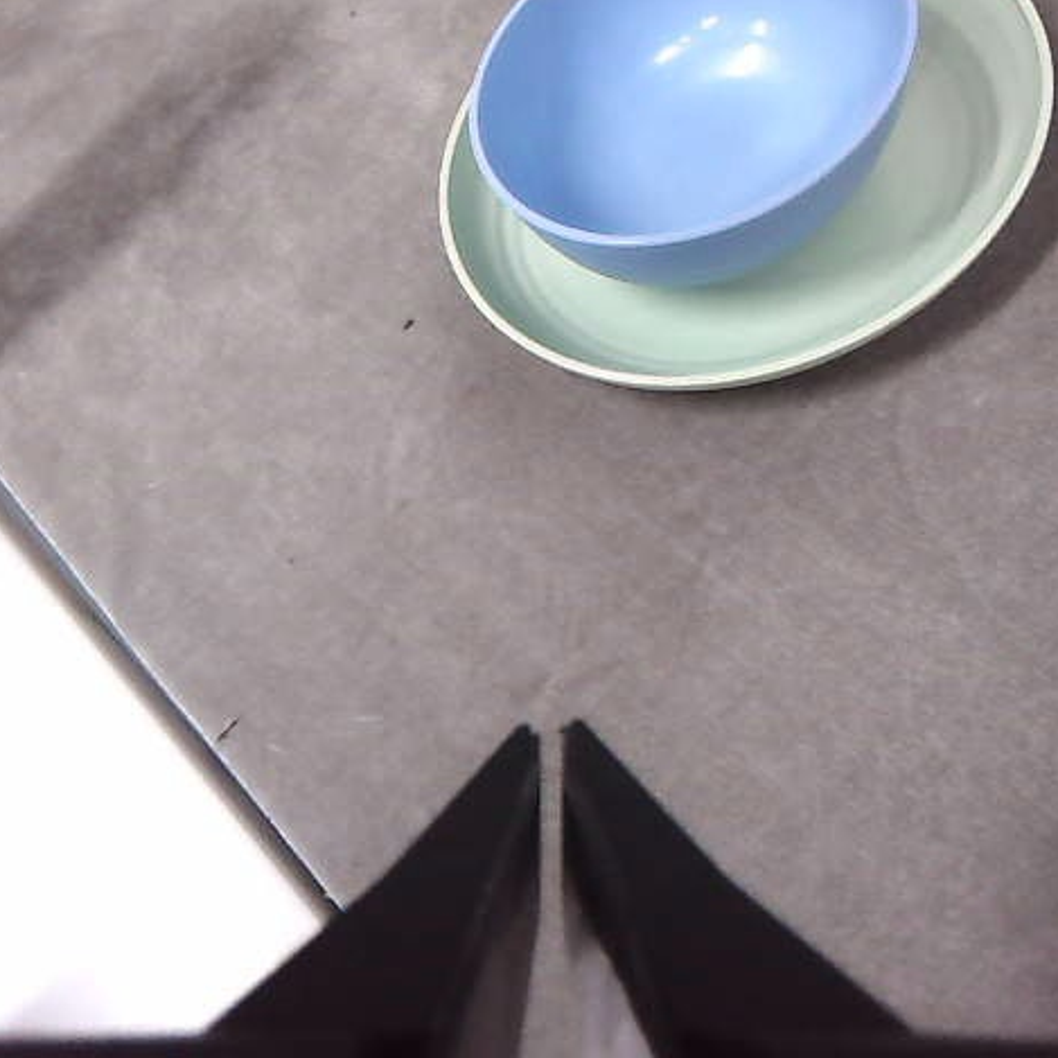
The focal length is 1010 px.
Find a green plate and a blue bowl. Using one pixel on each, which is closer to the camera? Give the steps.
Green plate: pixel (950, 177), depth ≈ 31.9 cm
Blue bowl: pixel (675, 127), depth ≈ 36.8 cm
Comparison: 31.9 < 36.8
Answer: green plate
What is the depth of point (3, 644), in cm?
37.6
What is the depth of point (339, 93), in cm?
44.5
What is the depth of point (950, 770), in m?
0.260
